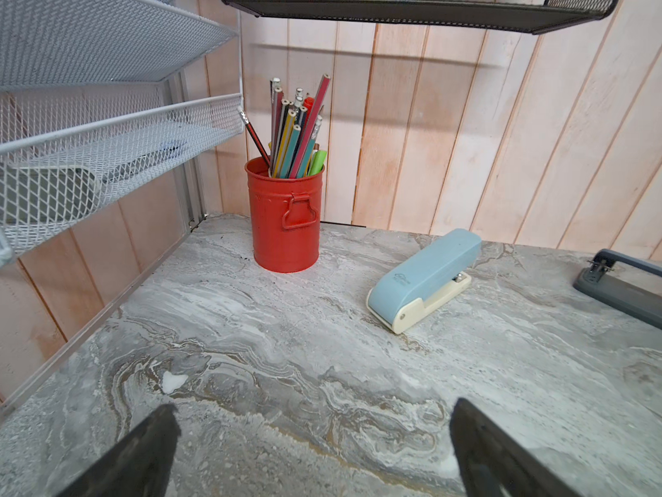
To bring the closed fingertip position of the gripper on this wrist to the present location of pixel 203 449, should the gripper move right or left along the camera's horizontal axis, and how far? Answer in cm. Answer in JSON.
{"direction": "left", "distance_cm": 8.2}

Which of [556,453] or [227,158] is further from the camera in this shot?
[227,158]

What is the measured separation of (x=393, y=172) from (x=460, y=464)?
396 millimetres

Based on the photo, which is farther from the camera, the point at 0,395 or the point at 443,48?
the point at 443,48

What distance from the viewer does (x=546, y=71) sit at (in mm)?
379

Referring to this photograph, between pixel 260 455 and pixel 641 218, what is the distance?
24.52 inches

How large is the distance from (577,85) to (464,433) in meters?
0.478

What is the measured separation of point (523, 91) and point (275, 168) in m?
0.347

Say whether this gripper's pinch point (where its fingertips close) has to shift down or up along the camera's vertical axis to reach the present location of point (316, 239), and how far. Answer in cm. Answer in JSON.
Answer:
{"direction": "up", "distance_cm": 6.3}

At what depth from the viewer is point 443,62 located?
14.80 inches

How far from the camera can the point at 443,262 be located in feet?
0.951

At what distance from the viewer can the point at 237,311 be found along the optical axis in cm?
29.1

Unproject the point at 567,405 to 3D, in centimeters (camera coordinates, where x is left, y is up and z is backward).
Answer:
(-19.3, -12.1, -24.0)

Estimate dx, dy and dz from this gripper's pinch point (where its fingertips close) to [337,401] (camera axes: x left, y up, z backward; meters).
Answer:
(-0.011, -0.063, -0.129)

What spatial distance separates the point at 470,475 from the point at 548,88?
0.466 metres

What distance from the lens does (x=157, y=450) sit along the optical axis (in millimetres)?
78

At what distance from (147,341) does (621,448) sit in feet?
1.282

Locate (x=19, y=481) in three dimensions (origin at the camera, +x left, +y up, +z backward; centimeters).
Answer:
(19.4, -13.6, -15.9)

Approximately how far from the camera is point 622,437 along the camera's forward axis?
224 mm

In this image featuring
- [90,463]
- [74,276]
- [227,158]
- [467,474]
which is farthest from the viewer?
[227,158]

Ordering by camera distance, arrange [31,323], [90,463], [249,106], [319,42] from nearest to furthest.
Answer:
[90,463] < [31,323] < [319,42] < [249,106]

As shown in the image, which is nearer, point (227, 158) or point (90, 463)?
point (90, 463)

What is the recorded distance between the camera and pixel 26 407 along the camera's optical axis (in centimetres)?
19.3

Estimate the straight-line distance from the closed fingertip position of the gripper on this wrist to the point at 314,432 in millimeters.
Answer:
132

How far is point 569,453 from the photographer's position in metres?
0.209

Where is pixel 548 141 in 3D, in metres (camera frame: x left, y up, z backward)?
(-0.306, 0.141, -0.418)

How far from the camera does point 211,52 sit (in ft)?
1.212
